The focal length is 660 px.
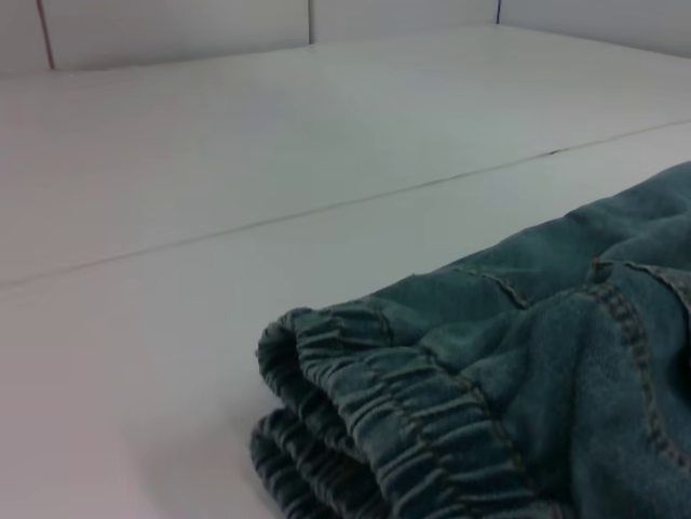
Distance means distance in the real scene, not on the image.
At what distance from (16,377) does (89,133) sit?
396mm

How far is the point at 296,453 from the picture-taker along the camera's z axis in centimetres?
24.4

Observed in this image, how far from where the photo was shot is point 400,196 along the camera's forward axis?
1.641ft

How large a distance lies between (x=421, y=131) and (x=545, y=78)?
28.8 centimetres

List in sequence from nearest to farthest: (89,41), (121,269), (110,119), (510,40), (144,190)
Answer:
(121,269) → (144,190) → (110,119) → (89,41) → (510,40)

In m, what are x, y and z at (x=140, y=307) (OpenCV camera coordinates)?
(-0.108, 0.025, 0.361)

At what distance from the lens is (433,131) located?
2.116 ft

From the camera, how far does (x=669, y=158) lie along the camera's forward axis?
0.568 metres

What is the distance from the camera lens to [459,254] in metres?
0.413

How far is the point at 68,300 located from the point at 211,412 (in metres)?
0.132

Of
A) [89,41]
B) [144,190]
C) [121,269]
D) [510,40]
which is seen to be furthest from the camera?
[510,40]

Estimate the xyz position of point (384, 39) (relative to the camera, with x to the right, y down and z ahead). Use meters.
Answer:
(0.079, -0.381, 1.130)

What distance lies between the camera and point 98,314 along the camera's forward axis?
1.167 ft

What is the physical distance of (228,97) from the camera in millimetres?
775

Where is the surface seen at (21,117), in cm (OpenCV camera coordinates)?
(-33.7, -15.4, 70.6)

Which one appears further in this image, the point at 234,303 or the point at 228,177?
the point at 228,177

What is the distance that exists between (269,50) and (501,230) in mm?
713

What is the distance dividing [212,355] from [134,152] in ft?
1.087

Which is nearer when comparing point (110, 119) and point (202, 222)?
point (202, 222)

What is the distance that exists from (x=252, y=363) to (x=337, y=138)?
0.357m

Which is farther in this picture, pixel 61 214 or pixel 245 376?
pixel 61 214

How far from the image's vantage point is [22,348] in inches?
12.94

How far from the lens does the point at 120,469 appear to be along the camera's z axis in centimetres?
25.8
